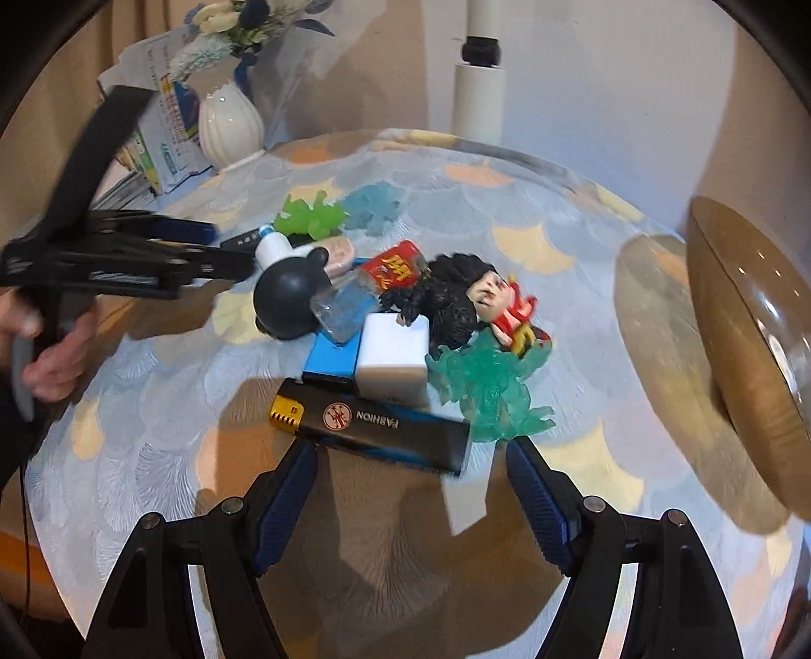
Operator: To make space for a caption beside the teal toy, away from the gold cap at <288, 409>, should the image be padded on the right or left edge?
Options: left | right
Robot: right
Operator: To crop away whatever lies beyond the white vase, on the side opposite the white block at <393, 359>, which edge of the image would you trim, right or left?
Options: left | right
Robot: left
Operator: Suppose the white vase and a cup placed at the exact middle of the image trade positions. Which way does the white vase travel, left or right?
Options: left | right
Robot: right
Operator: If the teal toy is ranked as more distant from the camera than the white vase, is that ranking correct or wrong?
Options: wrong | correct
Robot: wrong
